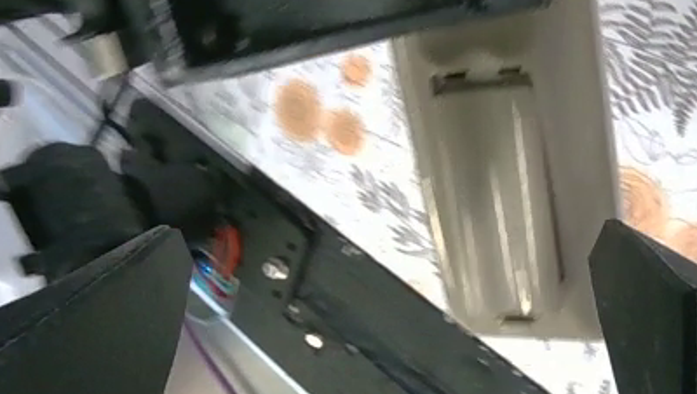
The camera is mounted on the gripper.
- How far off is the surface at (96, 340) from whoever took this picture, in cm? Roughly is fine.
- 11 cm.
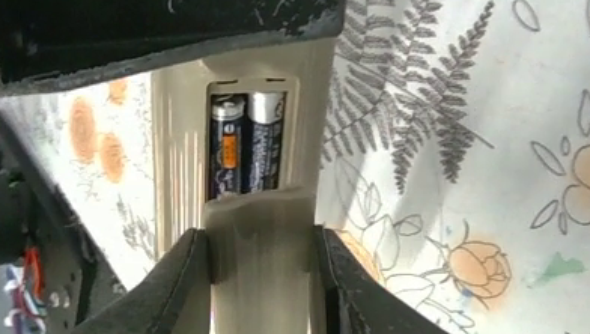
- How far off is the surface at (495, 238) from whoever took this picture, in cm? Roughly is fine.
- 18 cm.
